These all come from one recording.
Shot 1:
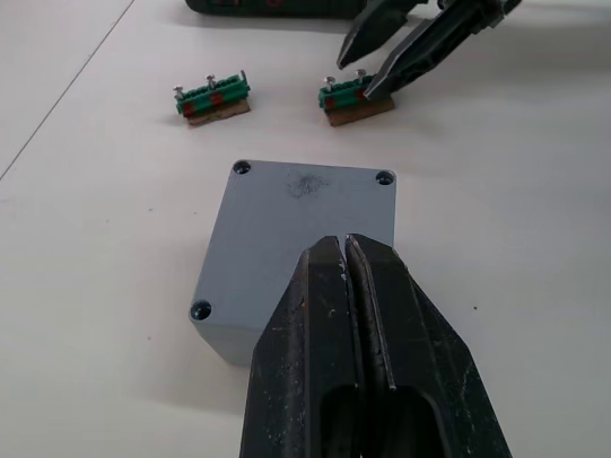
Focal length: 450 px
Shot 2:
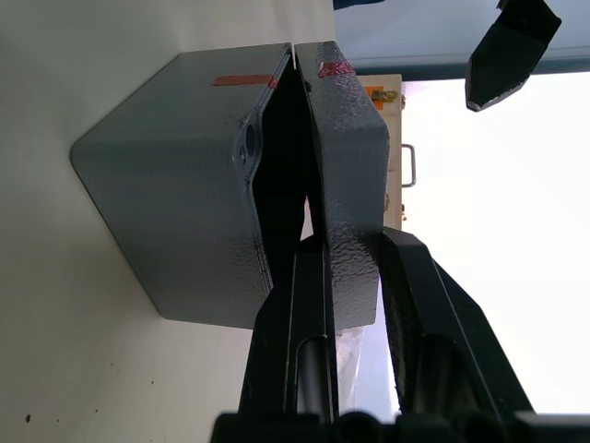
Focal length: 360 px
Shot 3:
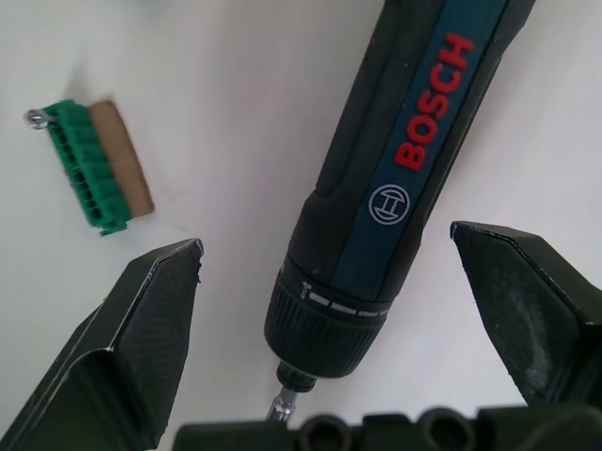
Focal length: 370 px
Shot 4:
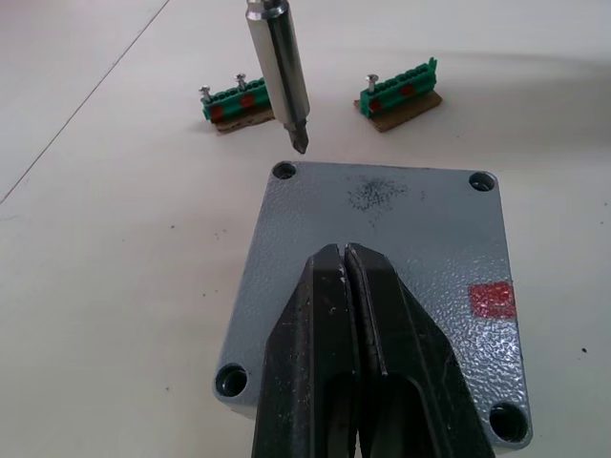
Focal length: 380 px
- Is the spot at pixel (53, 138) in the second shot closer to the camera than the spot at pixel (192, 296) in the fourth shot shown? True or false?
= true
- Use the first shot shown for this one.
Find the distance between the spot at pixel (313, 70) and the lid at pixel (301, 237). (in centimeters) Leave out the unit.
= 17.1
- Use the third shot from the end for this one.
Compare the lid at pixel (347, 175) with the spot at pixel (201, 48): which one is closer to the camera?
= lid at pixel (347, 175)
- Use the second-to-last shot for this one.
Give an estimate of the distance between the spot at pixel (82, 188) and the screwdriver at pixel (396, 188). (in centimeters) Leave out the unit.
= 10.9
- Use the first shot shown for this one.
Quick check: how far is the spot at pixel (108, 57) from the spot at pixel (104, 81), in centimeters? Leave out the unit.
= 2.7
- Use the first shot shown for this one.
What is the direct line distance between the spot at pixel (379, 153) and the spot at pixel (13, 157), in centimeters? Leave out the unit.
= 23.1
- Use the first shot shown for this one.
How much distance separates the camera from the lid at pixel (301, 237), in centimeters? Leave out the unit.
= 17.0
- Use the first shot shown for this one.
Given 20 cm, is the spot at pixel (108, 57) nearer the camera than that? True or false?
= false
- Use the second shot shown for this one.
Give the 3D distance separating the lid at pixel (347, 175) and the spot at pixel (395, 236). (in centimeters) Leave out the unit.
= 2.1
